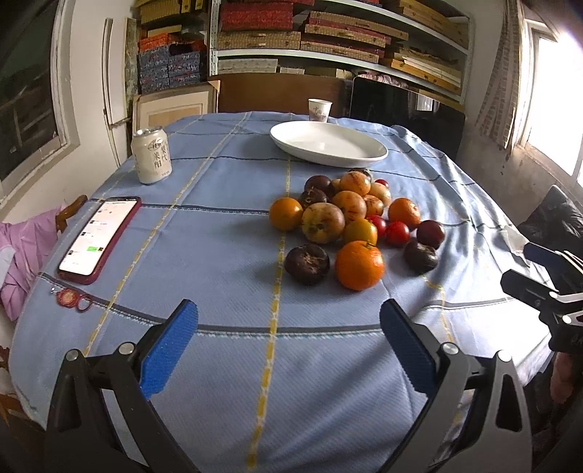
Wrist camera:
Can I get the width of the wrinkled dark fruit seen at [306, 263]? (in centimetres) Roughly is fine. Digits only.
4
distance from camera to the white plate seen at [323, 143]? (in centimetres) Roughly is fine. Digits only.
49
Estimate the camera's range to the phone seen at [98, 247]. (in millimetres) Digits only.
200
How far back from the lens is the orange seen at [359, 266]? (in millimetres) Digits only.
179
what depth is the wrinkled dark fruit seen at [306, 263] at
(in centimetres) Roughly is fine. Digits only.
19
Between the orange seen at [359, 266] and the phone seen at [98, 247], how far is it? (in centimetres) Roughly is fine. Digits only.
29
